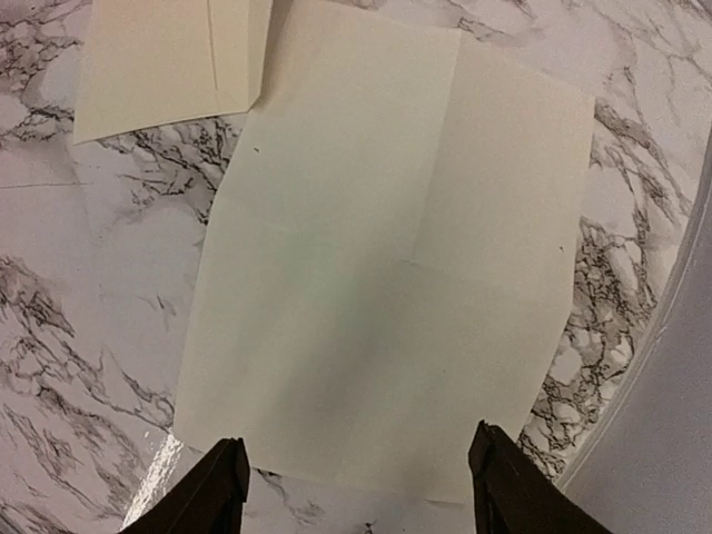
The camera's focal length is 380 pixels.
As far as I can tell, point x=315, y=155 is 0.181 m from the camera.
In camera coordinates, point x=393, y=246 has a depth of 0.184 m.
In this image, the depth of point x=28, y=204 is roughly 0.177 m.
Point x=342, y=31 is at a depth of 0.179 m.
From the lens, point x=492, y=324 is about 0.186 m away.
